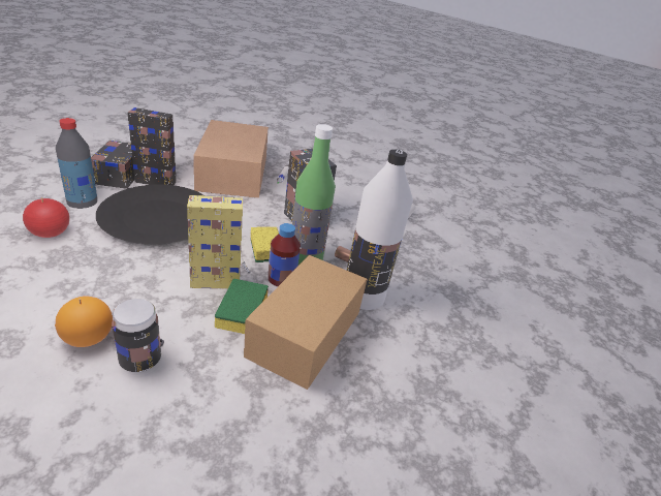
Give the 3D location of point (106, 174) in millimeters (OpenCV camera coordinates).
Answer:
(-540, -178, 1115)

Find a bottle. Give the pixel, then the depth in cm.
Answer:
[283, 254], 87.4 cm

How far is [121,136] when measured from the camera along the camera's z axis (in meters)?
1.369

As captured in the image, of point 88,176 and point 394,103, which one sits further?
point 394,103

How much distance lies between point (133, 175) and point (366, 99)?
46.31 inches

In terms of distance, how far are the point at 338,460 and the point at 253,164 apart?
0.734 m

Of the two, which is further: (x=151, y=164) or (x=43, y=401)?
(x=151, y=164)

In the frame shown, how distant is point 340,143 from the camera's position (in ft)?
5.173

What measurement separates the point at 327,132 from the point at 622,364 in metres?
0.709

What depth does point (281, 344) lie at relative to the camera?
0.703 metres

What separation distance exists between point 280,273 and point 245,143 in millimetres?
475

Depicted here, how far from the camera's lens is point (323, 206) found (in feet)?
2.926

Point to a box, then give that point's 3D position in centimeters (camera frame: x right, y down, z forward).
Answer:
[230, 159], at (-24.4, -21.6, 112.9)

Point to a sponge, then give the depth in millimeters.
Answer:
[239,305], 817 millimeters

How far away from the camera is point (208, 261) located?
0.849 m

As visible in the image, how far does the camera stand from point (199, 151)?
114.0 centimetres

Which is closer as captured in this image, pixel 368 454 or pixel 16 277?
pixel 368 454

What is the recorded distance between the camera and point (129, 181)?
114.3cm

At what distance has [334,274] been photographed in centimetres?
83.6

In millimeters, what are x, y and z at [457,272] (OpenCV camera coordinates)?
(288, 55, 1052)
